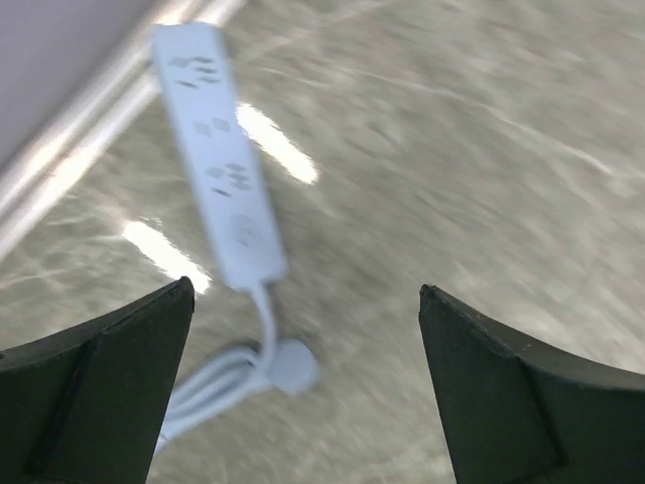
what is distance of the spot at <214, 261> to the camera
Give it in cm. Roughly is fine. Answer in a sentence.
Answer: It's roughly 30 cm from the lens.
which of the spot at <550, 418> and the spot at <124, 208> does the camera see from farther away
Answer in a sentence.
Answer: The spot at <124, 208>, it's more distant.
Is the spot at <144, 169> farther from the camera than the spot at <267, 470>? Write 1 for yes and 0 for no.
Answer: 0
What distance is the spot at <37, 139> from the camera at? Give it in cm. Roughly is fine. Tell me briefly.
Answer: Somewhere near 28 cm.
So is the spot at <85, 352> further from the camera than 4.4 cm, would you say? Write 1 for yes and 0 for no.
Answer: 1
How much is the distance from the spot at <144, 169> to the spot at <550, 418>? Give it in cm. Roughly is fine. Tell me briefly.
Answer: Somewhere around 29 cm.
